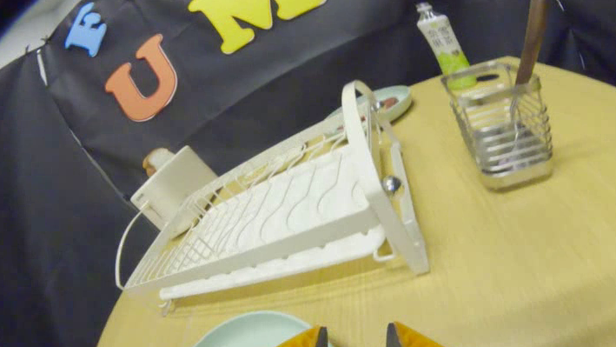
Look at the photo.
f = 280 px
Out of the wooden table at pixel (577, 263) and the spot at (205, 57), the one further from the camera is the spot at (205, 57).
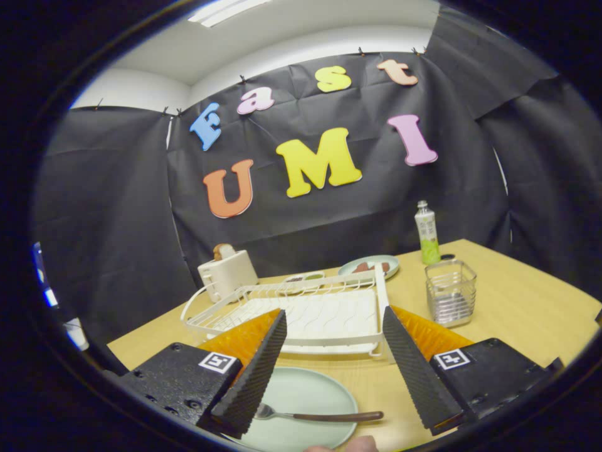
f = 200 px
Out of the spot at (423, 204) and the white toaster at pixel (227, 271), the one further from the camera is the white toaster at pixel (227, 271).
